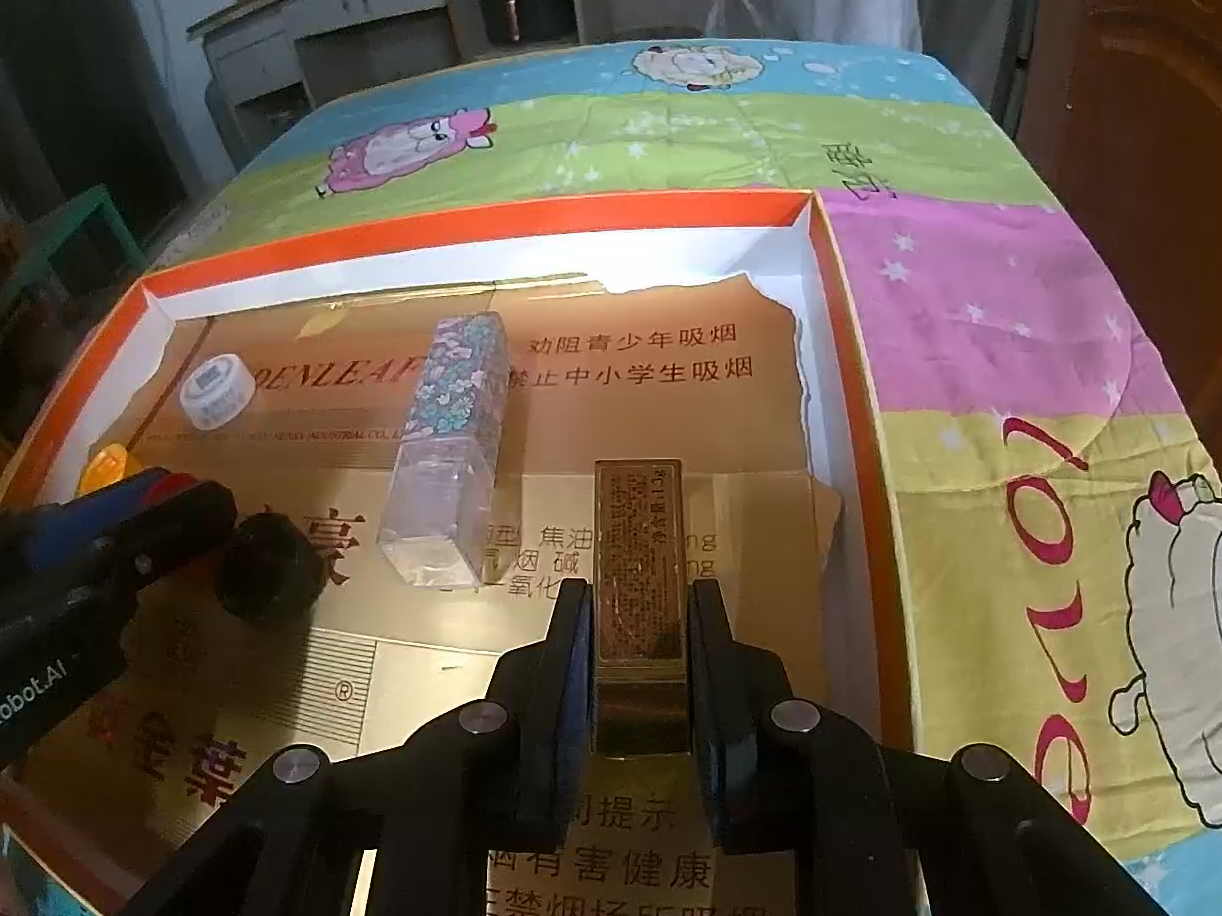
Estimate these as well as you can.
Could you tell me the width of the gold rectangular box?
1.7 cm

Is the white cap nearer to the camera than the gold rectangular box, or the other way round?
the gold rectangular box

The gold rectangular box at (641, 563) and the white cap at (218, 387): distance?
17.0 cm

